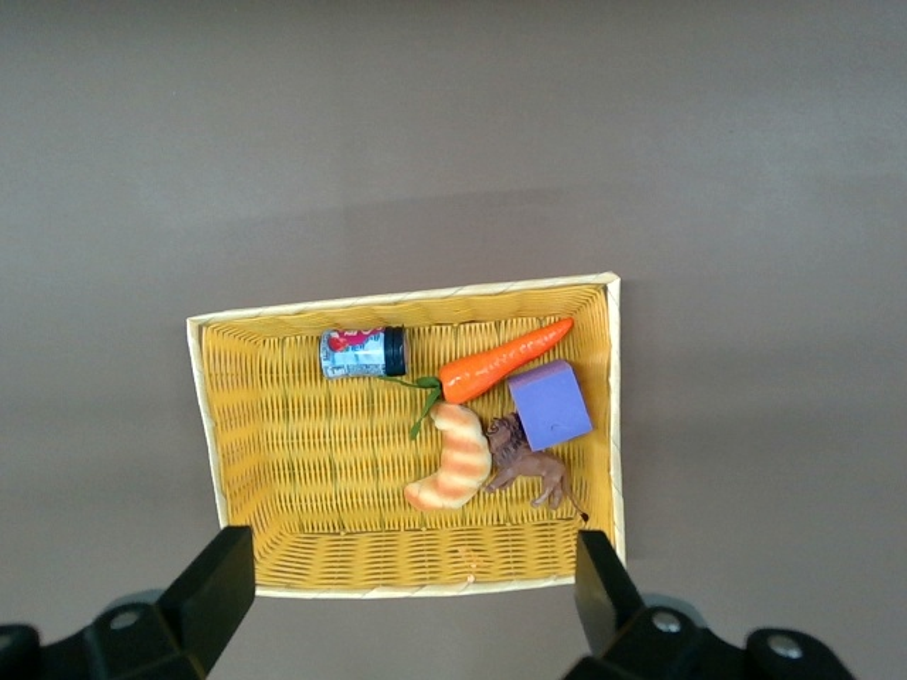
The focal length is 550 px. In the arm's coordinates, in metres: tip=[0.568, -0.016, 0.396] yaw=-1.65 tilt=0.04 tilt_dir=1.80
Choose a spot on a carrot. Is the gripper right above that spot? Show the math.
Carrot: at (464, 378)
Spot straight below the gripper: (458, 351)
Offset right in the image ≈ 0.006 m
Offset up in the image ≈ -0.022 m
Image right, in the arm's axes = (cos(yaw), sin(yaw)) = (cos(-1.65), sin(-1.65)) = (-0.079, -0.997)
Image up, in the arm's axes = (-sin(yaw), cos(yaw)) = (0.997, -0.079)
Move = offset right * image right + offset up * image up = 0.006 * (-0.079, -0.997) + (-0.022) * (0.997, -0.079) = (-0.022, -0.004) m
Goal = tip + move = (0.568, -0.016) + (-0.022, -0.004) = (0.546, -0.020) m
Distance to move = sqrt((-0.022)^2 + (-0.004)^2) = 0.022 m
Lined up (within 0.02 m)? 0.022 >= 0.02, so no
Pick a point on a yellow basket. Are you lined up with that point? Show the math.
Yellow basket: at (313, 454)
Spot straight below the gripper: (458, 351)
Offset right in the image ≈ -0.153 m
Offset up in the image ≈ -0.106 m
Image right, in the arm's axes = (cos(yaw), sin(yaw)) = (cos(-1.65), sin(-1.65)) = (-0.079, -0.997)
Image up, in the arm's axes = (-sin(yaw), cos(yaw)) = (0.997, -0.079)
Move = offset right * image right + offset up * image up = -0.153 * (-0.079, -0.997) + (-0.106) * (0.997, -0.079) = (-0.094, 0.161) m
Goal = tip + move = (0.568, -0.016) + (-0.094, 0.161) = (0.474, 0.145) m
Distance to move = sqrt((-0.094)^2 + 0.161^2) = 0.186 m
Lined up (within 0.02 m)? 0.186 >= 0.02, so no
